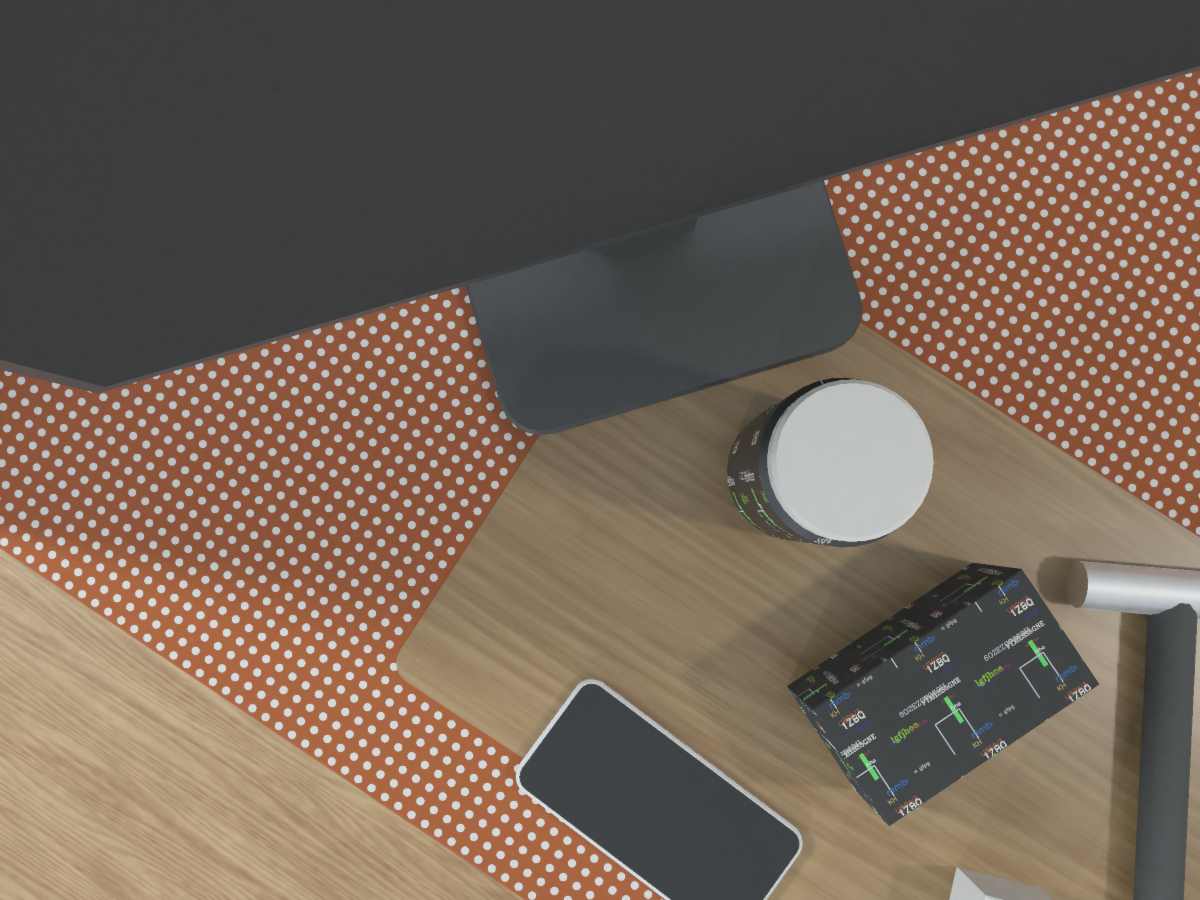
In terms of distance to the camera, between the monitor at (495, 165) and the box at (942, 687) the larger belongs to the box.
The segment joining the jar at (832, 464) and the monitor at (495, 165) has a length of 20.1 centimeters.
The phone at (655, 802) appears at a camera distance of 60.7 centimeters.
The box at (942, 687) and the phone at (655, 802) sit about 17.5 centimeters from each other.
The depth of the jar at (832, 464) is 47.9 centimeters.
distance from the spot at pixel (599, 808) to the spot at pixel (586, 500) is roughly 17.5 centimeters
